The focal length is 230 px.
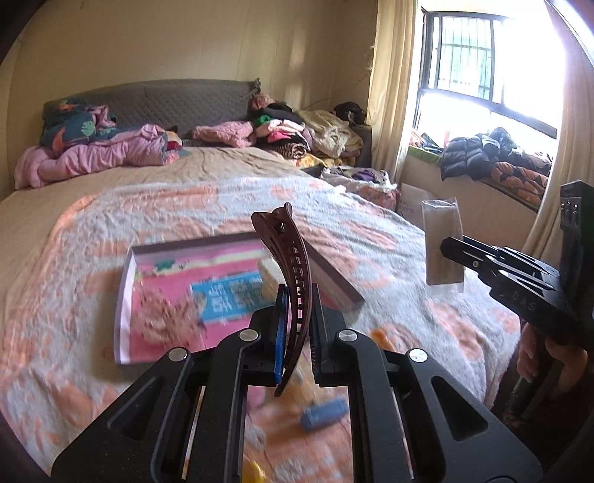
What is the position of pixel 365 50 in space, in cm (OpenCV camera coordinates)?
(68.1, -182.7, 162.4)

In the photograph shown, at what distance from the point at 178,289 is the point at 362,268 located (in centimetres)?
31.3

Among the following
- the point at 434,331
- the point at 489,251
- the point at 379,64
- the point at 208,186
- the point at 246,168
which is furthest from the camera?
the point at 379,64

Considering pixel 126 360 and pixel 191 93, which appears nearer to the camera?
pixel 126 360

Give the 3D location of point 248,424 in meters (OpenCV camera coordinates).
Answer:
(-0.044, 0.175, 0.156)

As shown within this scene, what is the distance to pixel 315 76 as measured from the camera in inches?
85.24

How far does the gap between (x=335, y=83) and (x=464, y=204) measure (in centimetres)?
190.1

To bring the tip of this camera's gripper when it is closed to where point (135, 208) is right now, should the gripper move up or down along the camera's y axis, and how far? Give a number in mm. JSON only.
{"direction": "up", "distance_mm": 109}

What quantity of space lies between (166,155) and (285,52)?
1836 mm

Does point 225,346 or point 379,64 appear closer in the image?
point 225,346

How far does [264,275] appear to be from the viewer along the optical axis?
0.321m

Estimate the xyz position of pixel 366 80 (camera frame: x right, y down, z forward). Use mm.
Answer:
(665, -1480, 1726)

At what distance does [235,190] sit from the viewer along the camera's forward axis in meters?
0.708

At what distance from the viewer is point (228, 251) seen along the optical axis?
396mm

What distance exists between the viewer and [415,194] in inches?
62.08

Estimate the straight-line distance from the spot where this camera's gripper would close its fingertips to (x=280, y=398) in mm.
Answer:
141

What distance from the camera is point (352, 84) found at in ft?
6.297

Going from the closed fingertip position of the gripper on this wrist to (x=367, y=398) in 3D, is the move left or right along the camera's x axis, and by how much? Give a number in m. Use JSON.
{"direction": "right", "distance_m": 0.019}

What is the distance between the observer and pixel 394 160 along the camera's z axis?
1.683 m

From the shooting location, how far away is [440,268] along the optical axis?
17.4cm

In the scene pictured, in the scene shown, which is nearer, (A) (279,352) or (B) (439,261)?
(A) (279,352)

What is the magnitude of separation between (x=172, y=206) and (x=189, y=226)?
140 mm

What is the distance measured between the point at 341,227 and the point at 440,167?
55.94 inches

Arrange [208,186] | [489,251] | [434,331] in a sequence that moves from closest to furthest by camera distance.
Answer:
[489,251], [434,331], [208,186]

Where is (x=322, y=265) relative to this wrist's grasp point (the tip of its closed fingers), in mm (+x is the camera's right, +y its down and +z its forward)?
(42, 12, 231)

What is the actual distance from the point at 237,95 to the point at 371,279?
2039mm

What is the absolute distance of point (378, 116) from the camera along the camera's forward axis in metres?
1.710
